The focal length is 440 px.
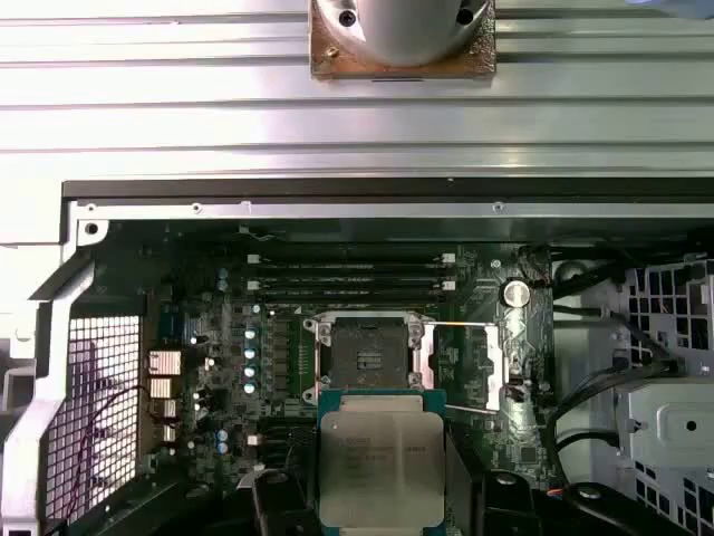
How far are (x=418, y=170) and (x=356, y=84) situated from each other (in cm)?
9.2

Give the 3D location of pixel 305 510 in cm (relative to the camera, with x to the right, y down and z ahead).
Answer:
(-1.1, 5.1, 9.5)

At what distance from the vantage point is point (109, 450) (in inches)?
10.80

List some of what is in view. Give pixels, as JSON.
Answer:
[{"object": "cpu cover", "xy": [488, 370]}]

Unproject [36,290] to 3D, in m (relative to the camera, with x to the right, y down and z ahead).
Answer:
(-0.150, 0.009, 0.206)

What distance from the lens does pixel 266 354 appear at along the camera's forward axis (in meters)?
0.344

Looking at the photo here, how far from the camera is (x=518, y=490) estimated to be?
105mm

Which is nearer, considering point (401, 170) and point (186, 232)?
point (186, 232)

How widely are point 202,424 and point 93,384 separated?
102 mm

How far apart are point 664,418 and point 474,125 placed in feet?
0.835

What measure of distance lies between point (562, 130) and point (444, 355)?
0.710ft

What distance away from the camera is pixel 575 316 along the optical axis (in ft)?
1.172

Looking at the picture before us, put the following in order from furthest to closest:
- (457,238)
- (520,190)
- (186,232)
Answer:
(457,238)
(186,232)
(520,190)

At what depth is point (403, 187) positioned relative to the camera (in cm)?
20.0

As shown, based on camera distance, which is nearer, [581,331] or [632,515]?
[632,515]

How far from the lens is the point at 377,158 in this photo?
1.232ft

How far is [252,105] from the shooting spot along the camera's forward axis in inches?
14.97

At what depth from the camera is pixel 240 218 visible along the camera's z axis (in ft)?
0.667
